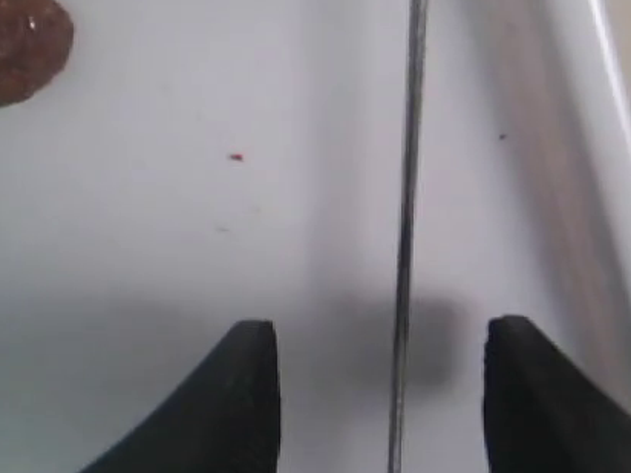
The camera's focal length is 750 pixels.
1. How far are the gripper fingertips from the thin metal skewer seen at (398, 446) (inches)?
The fingertips are 1.2 inches from the thin metal skewer seen at (398, 446).
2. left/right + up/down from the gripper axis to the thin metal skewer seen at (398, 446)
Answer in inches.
In the gripper frame, pointing the fingers straight at the thin metal skewer seen at (398, 446) calls for a shift of 0.1 inches to the right and 1.1 inches down.
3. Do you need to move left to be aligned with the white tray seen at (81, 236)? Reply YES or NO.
YES
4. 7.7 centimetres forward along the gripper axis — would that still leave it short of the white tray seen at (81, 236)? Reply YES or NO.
NO
